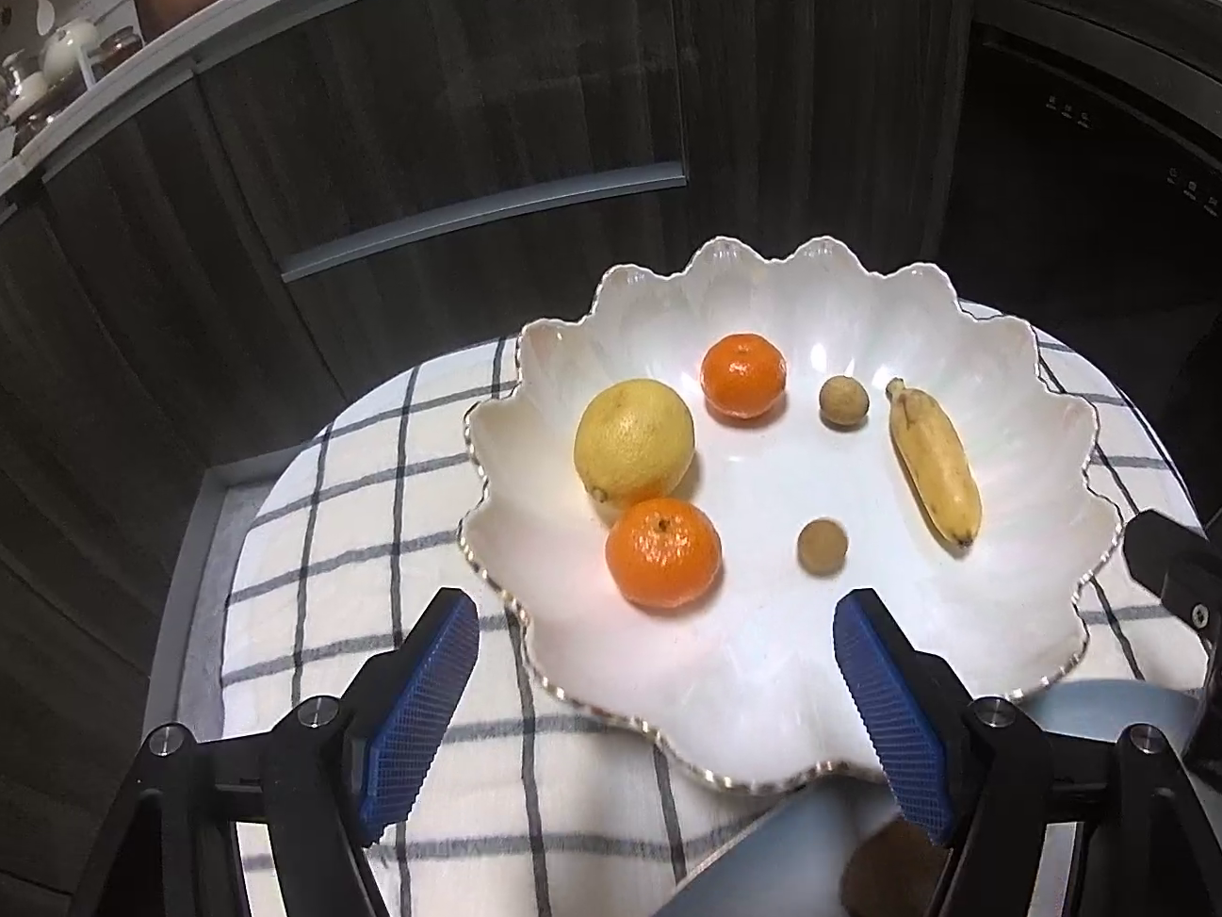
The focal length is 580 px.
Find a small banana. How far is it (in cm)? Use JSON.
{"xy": [926, 440], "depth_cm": 26.1}
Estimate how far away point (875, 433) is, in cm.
30.0
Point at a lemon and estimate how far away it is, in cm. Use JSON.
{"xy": [633, 440], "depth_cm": 24.5}
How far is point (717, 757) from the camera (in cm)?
15.9
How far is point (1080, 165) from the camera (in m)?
0.462
